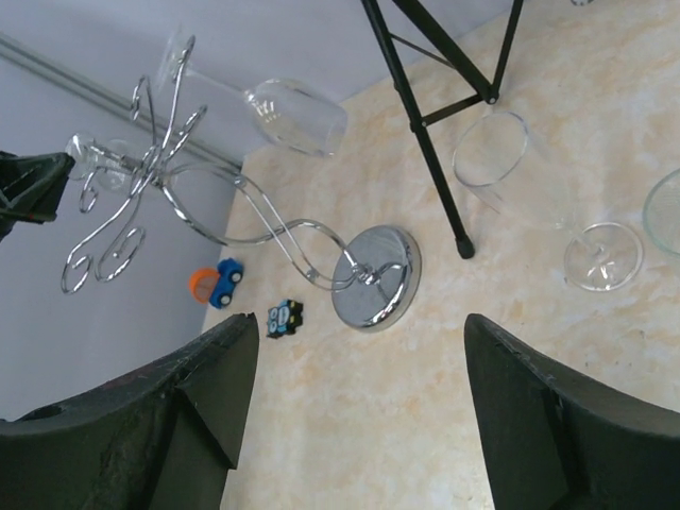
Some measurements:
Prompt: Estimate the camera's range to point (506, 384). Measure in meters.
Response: Approximately 0.103 m.

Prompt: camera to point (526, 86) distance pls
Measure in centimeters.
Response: Around 54.8 cm.

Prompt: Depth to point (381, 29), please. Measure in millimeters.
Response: I'd estimate 425 mm.

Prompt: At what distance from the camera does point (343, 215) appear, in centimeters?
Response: Depth: 73.1 cm.

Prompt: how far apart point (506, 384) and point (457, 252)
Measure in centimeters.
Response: About 45.0 cm apart.

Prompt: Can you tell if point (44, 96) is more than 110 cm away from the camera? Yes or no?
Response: No

